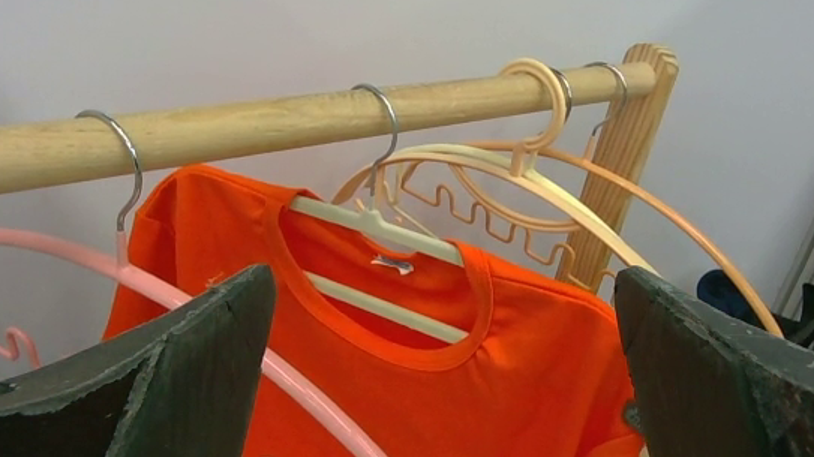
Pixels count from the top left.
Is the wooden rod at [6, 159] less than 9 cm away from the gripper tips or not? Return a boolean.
false
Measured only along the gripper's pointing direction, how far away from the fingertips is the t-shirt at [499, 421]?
2.0 in
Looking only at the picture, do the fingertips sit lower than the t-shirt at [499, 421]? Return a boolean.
false
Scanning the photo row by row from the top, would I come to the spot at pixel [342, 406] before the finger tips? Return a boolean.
false
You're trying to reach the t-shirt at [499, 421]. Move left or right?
right
